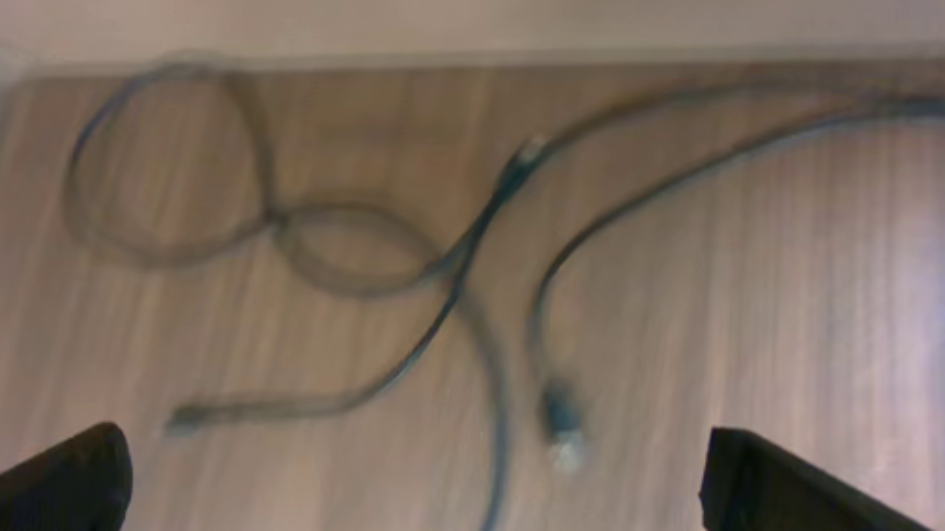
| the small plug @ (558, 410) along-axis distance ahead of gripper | 14.8 cm |
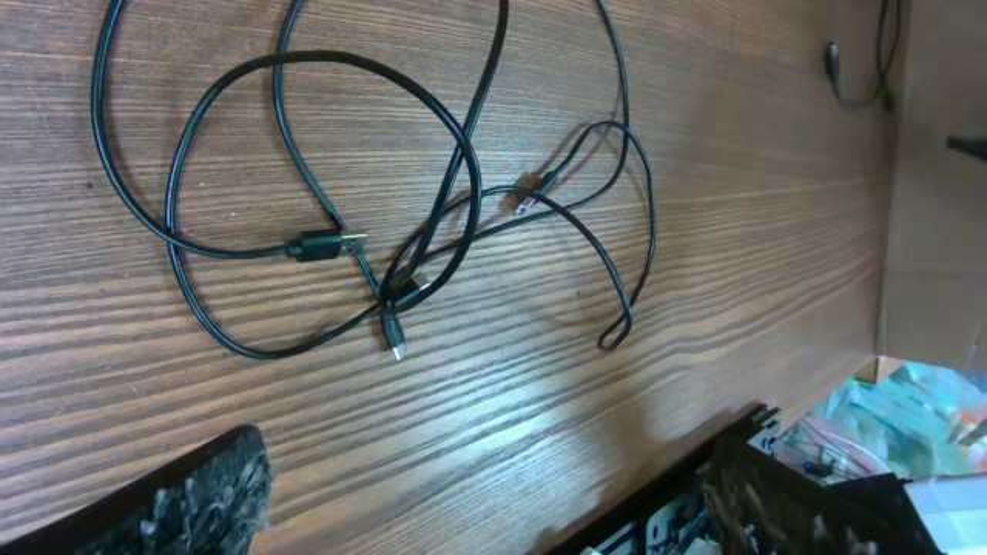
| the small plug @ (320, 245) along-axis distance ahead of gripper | 12.8 cm |
